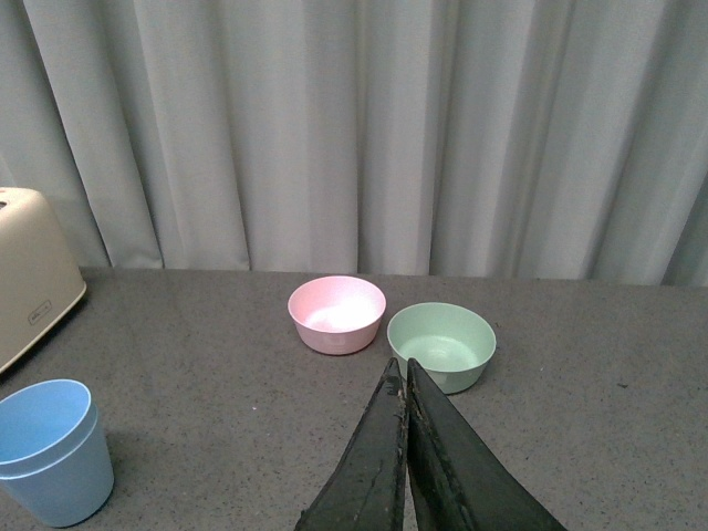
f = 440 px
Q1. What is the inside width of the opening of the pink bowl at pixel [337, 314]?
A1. approximately 0.114 m

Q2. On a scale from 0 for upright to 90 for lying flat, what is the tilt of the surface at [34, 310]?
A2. approximately 2°

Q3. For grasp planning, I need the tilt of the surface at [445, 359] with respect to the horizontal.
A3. approximately 4°

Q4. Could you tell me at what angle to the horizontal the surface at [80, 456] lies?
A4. approximately 84°

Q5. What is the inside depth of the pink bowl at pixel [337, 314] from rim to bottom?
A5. approximately 0.045 m

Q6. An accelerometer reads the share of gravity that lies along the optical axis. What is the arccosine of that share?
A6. approximately 60°

